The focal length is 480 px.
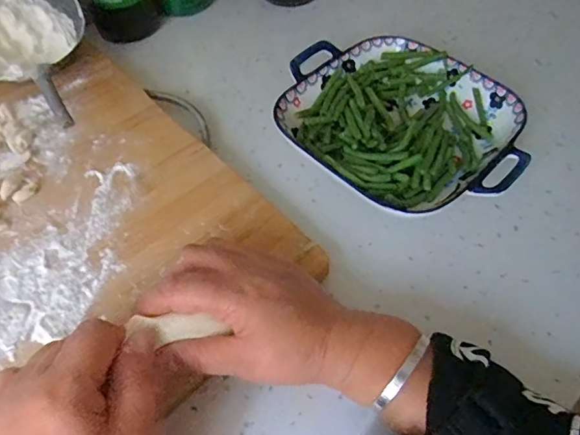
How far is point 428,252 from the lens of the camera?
0.367 m

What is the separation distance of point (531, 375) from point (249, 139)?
0.299 m

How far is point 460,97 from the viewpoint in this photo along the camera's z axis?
44.7 centimetres

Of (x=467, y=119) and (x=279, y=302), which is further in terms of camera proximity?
(x=467, y=119)

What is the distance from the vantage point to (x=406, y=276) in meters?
0.357

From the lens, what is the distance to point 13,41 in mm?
481

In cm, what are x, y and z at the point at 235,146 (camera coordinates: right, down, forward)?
(-4.9, -6.5, 44.0)

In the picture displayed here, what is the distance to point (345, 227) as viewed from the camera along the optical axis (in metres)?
0.383

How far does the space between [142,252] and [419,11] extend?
1.462ft

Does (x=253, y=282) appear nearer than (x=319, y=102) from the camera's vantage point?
Yes

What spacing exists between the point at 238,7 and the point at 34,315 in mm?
423

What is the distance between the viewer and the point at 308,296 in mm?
290

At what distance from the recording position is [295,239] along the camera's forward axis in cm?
35.4

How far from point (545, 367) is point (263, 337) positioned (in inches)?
7.65

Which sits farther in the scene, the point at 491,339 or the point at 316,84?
the point at 316,84

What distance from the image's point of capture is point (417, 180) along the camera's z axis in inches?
14.61

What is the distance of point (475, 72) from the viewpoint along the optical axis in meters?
0.434

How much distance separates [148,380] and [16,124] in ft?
0.963

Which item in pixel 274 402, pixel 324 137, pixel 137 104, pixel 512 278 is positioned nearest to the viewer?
pixel 274 402

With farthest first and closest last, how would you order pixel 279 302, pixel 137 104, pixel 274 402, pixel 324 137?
pixel 137 104
pixel 324 137
pixel 274 402
pixel 279 302

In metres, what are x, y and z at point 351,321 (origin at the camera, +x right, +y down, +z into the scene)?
(0.037, 0.062, 0.283)

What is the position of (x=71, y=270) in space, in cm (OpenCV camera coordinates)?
(-15.4, 3.7, 34.9)

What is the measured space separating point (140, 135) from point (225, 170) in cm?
8.6
